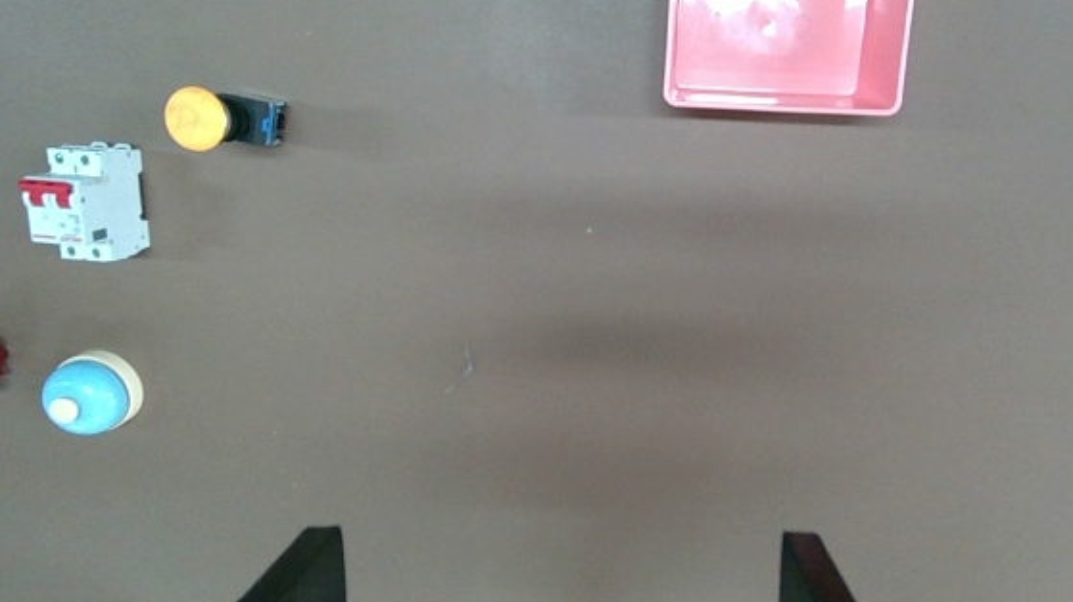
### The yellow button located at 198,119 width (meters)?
0.040m

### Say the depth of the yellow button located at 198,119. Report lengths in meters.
0.452m

